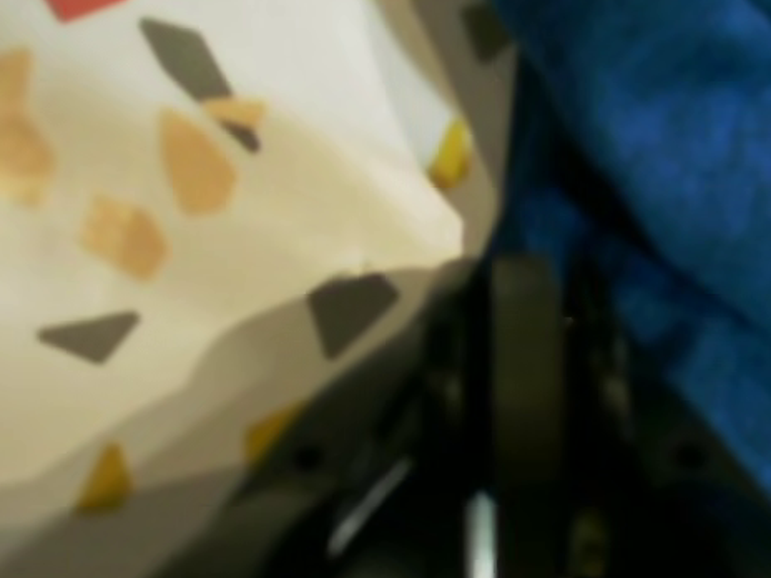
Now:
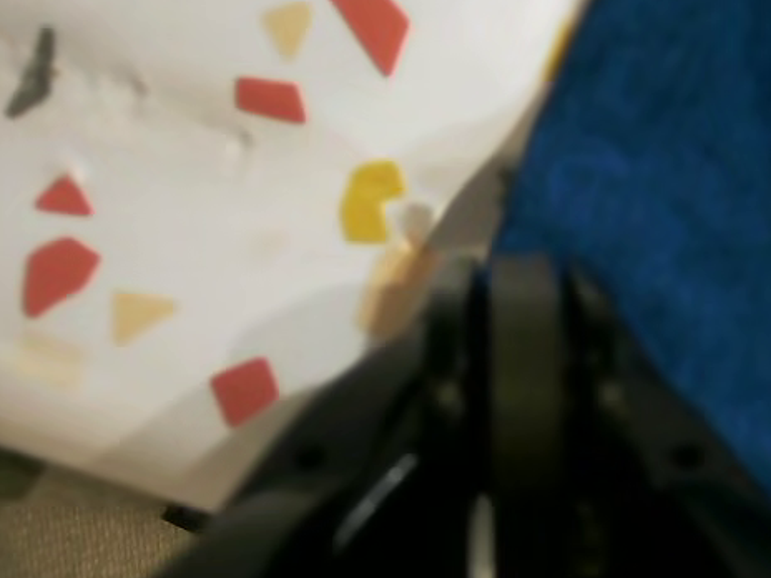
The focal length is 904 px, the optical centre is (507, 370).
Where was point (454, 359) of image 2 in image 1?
on the gripper
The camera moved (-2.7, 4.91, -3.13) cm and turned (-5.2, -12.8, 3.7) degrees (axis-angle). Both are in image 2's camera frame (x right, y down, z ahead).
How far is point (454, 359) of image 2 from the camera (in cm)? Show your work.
Same point in image 1: it moves with the camera, so can't triangulate
Estimated depth ≈ 9.9 cm
